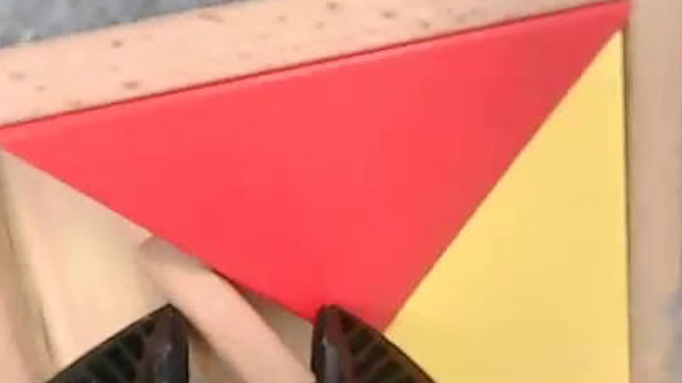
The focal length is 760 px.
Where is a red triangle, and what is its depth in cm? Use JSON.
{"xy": [321, 180], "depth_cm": 12.4}
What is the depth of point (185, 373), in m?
0.12
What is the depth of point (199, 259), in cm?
12.6
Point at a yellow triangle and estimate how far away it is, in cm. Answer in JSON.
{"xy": [516, 323], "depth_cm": 13.9}
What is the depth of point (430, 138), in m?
0.12
